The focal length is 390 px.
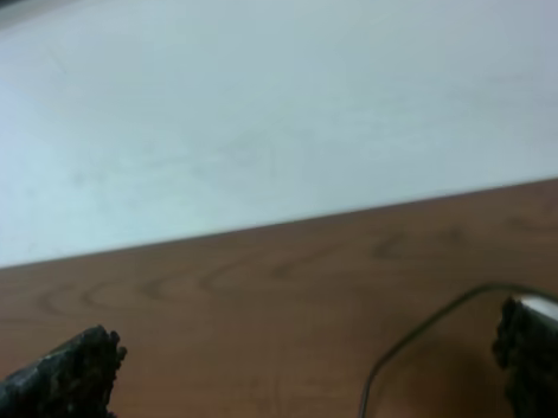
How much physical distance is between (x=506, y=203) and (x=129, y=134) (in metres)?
0.52

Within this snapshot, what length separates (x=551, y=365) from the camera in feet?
0.24

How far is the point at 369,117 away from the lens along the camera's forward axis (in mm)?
484

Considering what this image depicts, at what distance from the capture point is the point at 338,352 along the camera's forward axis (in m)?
0.39

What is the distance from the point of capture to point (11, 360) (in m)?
0.53

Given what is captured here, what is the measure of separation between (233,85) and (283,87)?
0.205 feet

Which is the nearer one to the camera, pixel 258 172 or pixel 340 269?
pixel 340 269

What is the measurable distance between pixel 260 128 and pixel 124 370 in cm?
34.1

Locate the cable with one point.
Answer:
(418, 328)

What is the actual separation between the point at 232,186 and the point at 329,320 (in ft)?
0.81

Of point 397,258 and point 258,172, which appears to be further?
point 258,172

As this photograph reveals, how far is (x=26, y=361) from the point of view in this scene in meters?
0.52

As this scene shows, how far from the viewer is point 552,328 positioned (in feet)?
0.25

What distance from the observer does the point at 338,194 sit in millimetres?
559

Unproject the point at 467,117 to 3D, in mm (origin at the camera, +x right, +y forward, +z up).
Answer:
(235, 469, 114)

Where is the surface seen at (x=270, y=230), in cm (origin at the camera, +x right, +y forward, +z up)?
(-1.2, 59.3, -3.3)

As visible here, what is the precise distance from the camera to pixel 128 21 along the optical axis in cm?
45.1

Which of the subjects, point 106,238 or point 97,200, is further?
point 106,238
